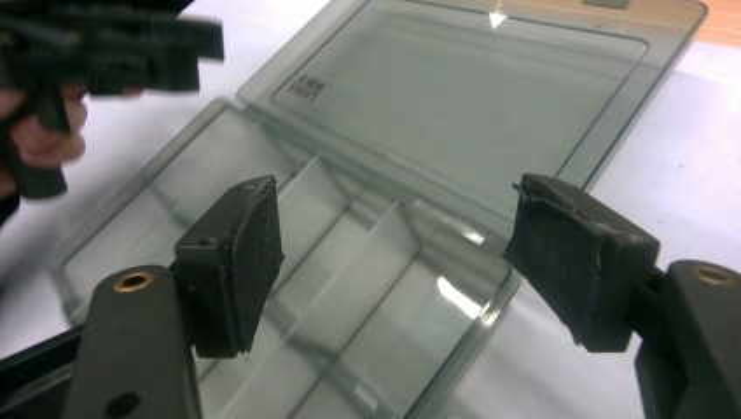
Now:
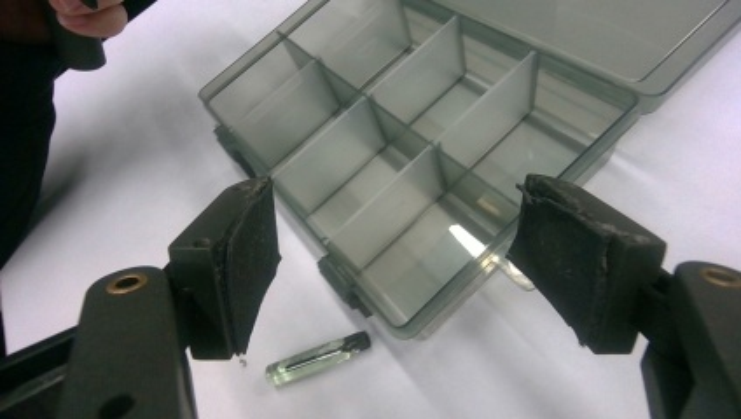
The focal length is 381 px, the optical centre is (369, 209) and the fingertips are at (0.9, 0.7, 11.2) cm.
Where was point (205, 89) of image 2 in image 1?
[54, 260]
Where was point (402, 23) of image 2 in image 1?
[280, 153]
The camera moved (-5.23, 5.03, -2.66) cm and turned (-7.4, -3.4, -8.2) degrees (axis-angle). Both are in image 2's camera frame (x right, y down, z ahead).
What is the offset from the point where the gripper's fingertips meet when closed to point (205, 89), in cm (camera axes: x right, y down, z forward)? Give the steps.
In image 1: (54, 260)
Lens distortion: small
Without the rotation = (54, 260) rotated by (7.4, 3.4, 8.2) degrees = (90, 168)
Disparity in x = 90 − 205 = -115 px
Pixels from centre = 90 − 369 = -279 px
Depth = (focal length × move right − pixels from centre × move ahead) / disparity = (381 × (-5.23) − (-279) × (-2.66)) / (-115) = (-1992.63 − 742.14) / (-115) = -2734.77 / (-115) = 23.8 cm
Right of the camera = (x − centre x) × depth / focal length = (205 − 369) × 23.8 / 381 = -10.2 cm
Down from the camera = (y − centre y) × depth / focal length = (89 − 209) × 23.8 / 381 = -7.5 cm
Offset = (right, down, depth) − fingertips = (-10.2, -7.5, 23.8) − (0.9, 0.7, 11.2) = (-11.1, -8.2, 12.6) cm
Between the fingers? no
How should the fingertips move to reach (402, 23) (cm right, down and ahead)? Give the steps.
In image 1: (280, 153)
Lens distortion: small
Without the rotation = (280, 153) rotated by (7.4, 3.4, 8.2) degrees = (314, 92)
Disparity in x = 314 − 402 = -88 px
Pixels from centre = 314 − 369 = -55 px
Depth = (focal length × move right − pixels from centre × move ahead) / disparity = (381 × (-5.23) − (-55) × (-2.66)) / (-88) = (-1992.63 − 146.3) / (-88) = -2138.93 / (-88) = 24.3 cm
Right of the camera = (x − centre x) × depth / focal length = (402 − 369) × 24.3 / 381 = 2.1 cm
Down from the camera = (y − centre y) × depth / focal length = (23 − 209) × 24.3 / 381 = -11.9 cm
Offset = (right, down, depth) − fingertips = (2.1, -11.9, 24.3) − (0.9, 0.7, 11.2) = (1.2, -12.6, 13.1) cm
Between the fingers? no
